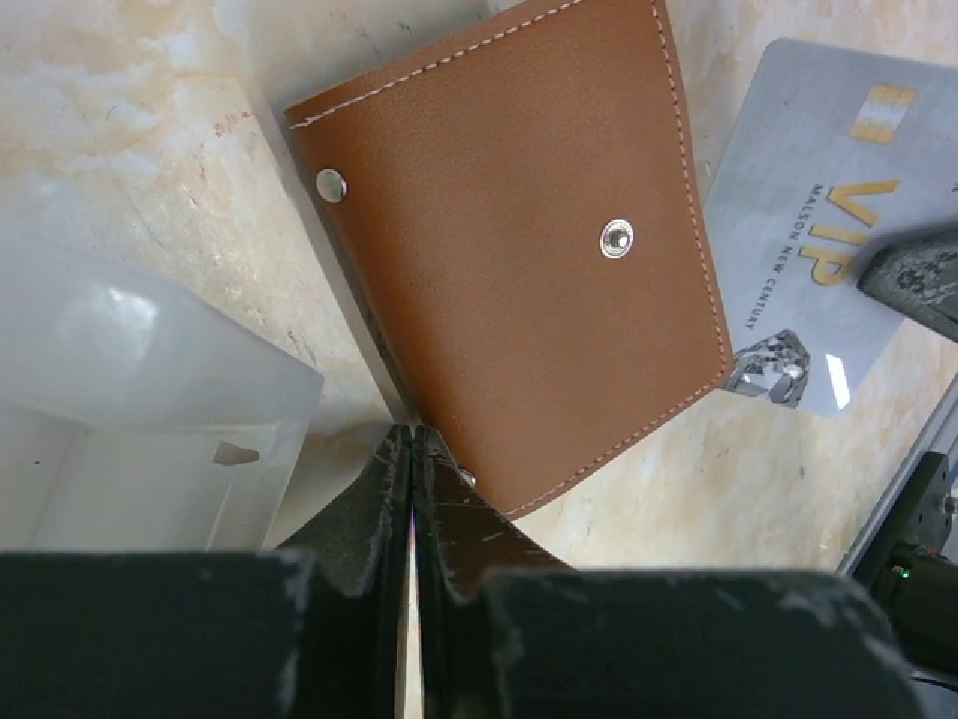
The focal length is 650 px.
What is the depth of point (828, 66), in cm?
13.8
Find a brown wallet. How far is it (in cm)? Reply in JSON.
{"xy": [496, 153], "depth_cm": 12.8}
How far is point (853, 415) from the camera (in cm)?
33.1
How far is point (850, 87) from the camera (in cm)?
13.8
